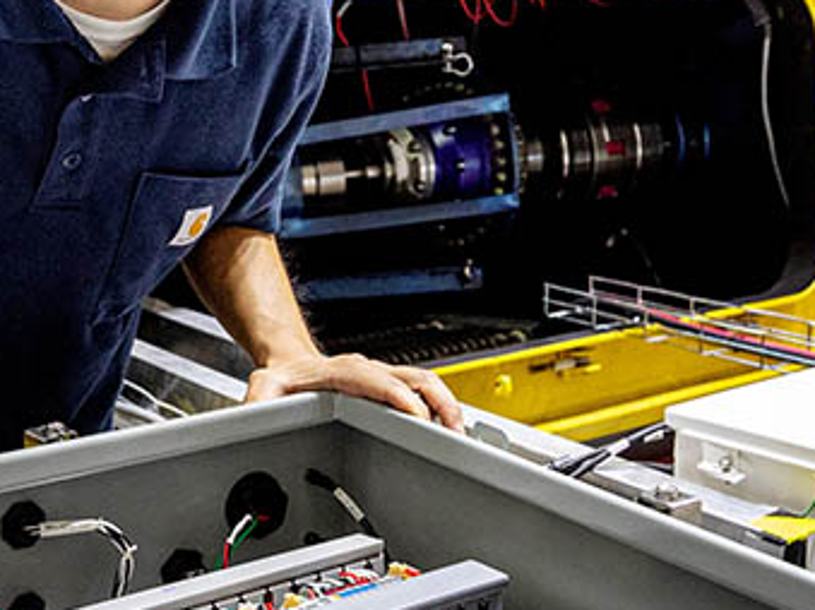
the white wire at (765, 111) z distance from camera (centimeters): 272.3
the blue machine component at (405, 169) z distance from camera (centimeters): 239.4
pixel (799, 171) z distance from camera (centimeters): 269.5
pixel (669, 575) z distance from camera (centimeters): 108.6
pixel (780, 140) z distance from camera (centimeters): 272.5
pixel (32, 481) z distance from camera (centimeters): 119.8
